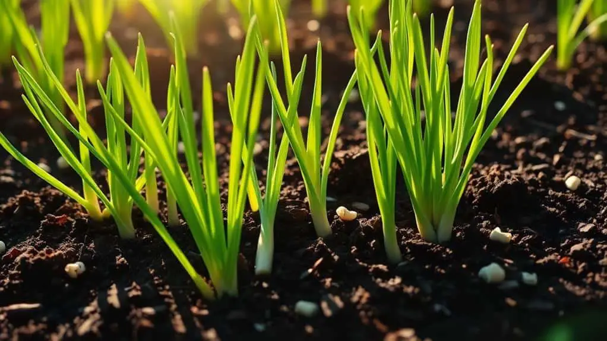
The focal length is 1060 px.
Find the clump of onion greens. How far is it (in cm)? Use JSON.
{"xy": [196, 189], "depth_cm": 72.4}
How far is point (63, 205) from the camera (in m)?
0.92
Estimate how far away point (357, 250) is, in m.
0.81
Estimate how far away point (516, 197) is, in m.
0.87
